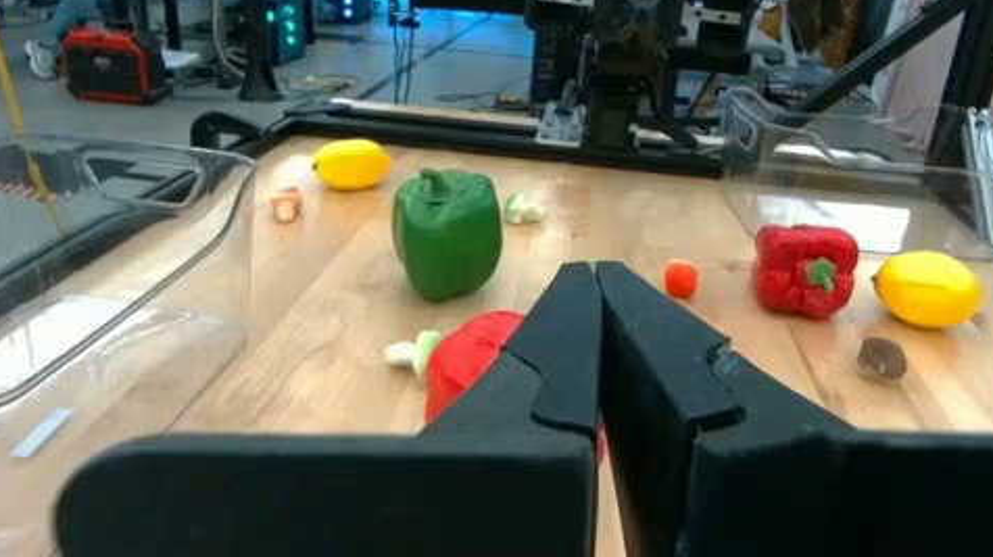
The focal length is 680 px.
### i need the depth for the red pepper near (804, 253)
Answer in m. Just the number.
0.468

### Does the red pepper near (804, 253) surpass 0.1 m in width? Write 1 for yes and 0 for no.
0

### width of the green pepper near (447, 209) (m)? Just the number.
0.071

